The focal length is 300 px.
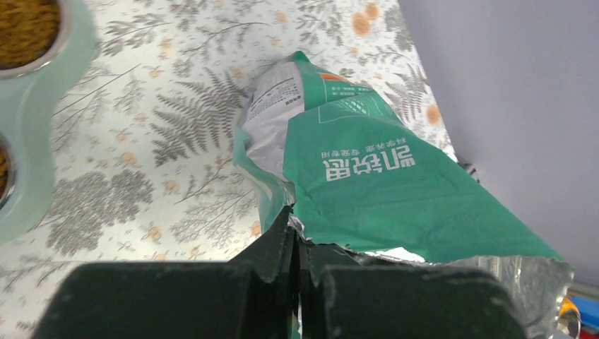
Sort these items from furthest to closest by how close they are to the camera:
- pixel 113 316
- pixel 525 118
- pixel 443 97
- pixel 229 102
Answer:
1. pixel 443 97
2. pixel 525 118
3. pixel 229 102
4. pixel 113 316

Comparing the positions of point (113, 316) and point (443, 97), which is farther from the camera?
point (443, 97)

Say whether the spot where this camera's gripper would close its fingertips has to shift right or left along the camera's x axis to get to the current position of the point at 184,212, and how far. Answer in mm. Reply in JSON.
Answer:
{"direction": "left", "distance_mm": 150}

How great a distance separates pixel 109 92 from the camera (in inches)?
13.95

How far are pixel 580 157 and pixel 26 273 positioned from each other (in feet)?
2.684

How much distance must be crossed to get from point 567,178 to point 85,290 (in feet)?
2.434

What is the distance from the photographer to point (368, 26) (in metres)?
0.544

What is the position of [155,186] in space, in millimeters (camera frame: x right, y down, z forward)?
(-182, 18, 378)

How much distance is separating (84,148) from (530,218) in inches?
32.63

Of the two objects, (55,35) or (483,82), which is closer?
(55,35)

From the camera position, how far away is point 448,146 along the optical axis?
0.656m

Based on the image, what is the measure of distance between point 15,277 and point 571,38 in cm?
77.9

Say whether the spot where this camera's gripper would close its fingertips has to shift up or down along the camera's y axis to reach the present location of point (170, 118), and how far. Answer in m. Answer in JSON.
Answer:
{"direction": "up", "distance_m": 0.088}

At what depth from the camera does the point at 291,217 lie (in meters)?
0.123

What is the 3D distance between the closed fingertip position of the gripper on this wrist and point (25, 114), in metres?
0.295

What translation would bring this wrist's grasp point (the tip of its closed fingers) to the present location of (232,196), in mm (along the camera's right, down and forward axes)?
(-94, 15, 277)

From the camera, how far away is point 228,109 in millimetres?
423

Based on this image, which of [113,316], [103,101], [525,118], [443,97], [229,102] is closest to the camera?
[113,316]

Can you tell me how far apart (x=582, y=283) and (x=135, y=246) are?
34.05 inches

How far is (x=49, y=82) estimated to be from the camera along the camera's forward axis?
29.8 cm

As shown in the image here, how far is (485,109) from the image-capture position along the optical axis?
0.600 metres

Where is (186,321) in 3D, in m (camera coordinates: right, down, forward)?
(-0.012, 0.015, 0.030)

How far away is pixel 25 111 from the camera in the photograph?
11.04 inches

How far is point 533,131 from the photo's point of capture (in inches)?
21.98

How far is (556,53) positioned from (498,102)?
0.389 feet

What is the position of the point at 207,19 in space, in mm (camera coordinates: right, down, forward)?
(-127, -208, 408)

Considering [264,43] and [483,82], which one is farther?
[483,82]
